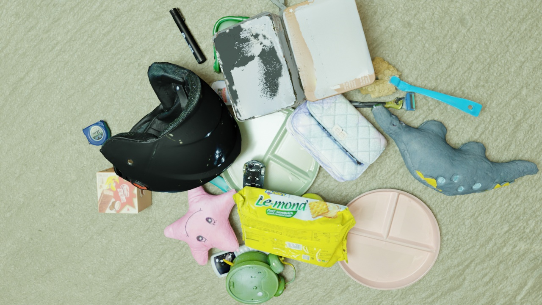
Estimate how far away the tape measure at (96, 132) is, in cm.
90.6
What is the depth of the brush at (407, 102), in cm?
78.4
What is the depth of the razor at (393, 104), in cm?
82.4
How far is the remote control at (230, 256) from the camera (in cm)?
90.3
